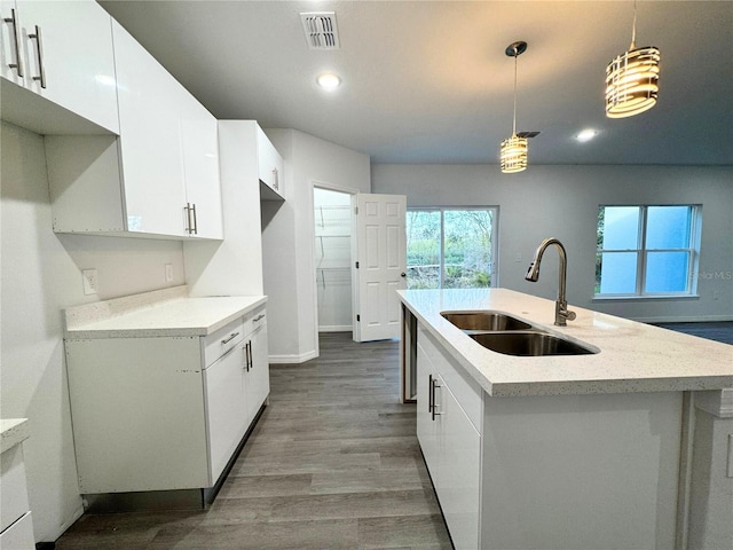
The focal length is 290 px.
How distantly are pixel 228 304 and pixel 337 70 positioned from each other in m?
1.89

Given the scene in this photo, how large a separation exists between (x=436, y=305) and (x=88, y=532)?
2.05 m

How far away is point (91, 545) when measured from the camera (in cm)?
129

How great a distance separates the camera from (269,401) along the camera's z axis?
2.51 m

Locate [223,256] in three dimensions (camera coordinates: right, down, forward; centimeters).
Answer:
(-113, -15, 231)

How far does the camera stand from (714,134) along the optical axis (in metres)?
3.60

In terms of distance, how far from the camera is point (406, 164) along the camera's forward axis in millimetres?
4723

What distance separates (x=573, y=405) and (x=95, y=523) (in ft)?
6.97

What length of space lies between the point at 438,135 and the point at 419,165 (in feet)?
4.02

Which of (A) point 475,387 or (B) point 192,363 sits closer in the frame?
(A) point 475,387

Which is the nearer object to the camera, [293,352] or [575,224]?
[293,352]

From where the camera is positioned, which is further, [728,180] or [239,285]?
[728,180]

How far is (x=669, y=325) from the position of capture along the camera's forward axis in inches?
188

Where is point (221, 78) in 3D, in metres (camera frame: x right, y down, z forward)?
(-1.14, -1.54, 2.29)

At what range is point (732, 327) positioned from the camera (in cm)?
471

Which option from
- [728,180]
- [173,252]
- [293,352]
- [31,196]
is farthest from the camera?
[728,180]

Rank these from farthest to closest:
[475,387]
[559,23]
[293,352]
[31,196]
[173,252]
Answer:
[293,352] > [173,252] > [559,23] > [31,196] > [475,387]

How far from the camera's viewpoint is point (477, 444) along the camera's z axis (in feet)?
2.93

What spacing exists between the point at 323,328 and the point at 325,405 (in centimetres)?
236

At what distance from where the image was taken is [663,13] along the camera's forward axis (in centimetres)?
172

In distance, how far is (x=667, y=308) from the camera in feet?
16.6

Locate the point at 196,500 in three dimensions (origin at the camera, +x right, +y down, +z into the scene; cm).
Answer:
(-86, 114, 148)

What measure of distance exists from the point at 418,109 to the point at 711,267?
602cm
